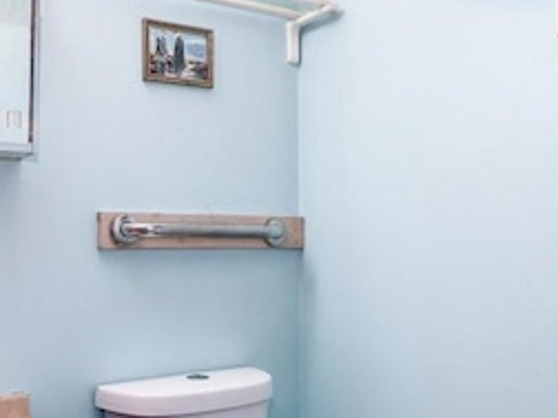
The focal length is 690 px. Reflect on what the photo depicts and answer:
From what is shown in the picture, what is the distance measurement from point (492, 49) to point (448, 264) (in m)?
0.48

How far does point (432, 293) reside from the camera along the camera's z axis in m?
1.67

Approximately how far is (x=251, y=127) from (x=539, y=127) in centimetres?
75

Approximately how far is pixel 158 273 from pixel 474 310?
2.48ft

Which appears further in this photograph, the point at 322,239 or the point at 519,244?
the point at 322,239

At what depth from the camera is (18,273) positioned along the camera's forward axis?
58.5 inches

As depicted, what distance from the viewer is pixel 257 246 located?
6.19ft

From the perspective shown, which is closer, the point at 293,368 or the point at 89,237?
the point at 89,237

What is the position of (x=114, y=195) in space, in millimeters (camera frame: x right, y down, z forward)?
(-408, -32, 1648)

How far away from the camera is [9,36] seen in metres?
1.43

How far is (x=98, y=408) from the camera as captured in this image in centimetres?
157

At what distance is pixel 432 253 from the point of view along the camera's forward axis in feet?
5.48

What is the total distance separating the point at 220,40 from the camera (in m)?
1.87

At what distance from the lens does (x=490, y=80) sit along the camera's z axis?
157cm

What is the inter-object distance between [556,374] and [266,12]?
116cm

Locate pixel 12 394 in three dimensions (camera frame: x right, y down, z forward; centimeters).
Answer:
(-60, 42, 145)

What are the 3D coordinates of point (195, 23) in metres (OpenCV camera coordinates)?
(-0.22, -0.49, 1.81)

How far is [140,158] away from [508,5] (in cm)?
89

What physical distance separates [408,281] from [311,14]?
2.55ft

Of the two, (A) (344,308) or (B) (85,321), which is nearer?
(B) (85,321)

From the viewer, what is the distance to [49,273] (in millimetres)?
1531
